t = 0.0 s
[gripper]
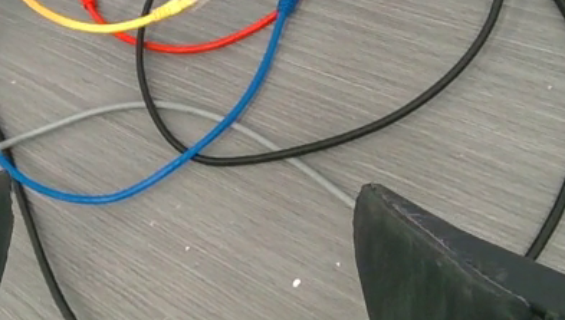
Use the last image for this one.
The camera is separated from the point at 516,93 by 427 mm.
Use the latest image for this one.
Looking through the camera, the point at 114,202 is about 462 mm away.
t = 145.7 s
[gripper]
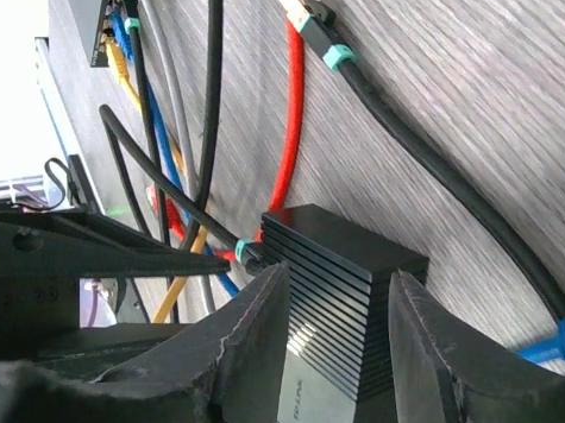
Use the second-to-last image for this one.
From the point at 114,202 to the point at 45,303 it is 90 mm.
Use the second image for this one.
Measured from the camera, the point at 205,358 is 82 mm away.
